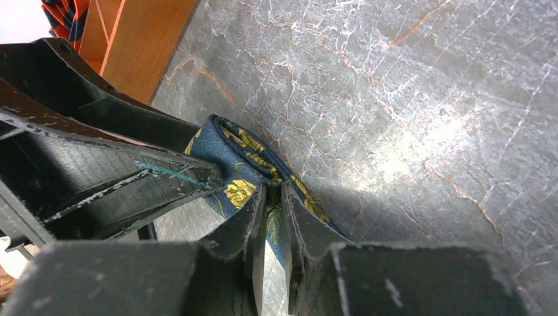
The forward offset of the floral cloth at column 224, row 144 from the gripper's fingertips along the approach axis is 1.9 cm.
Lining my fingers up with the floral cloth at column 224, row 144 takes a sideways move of 2.7 cm left.
